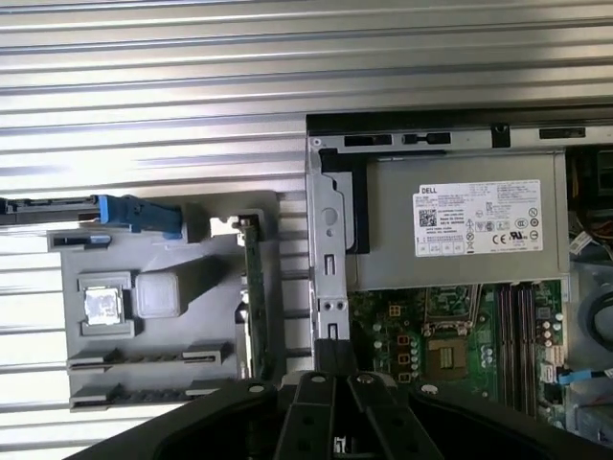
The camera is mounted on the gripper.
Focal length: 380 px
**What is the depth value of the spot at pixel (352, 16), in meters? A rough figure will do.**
0.38m

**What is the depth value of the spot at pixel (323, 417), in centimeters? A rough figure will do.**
9cm

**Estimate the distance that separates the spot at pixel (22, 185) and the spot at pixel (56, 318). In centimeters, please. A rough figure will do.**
14cm

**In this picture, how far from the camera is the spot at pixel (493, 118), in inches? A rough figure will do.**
8in

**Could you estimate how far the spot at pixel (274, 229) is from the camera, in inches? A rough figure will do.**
15in

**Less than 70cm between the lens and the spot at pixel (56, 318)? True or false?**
true

